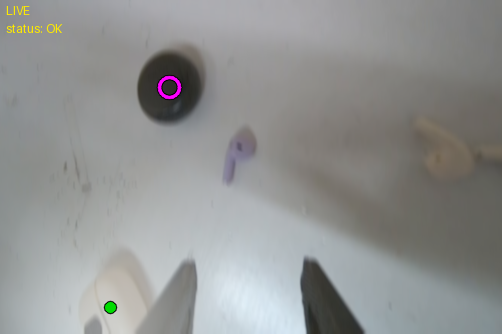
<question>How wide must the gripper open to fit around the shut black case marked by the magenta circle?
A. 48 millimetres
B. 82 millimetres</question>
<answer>A.</answer>
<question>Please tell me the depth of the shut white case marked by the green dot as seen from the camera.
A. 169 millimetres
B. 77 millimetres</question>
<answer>A.</answer>
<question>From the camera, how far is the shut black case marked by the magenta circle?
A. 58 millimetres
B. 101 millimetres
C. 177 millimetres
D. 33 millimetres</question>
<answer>C.</answer>
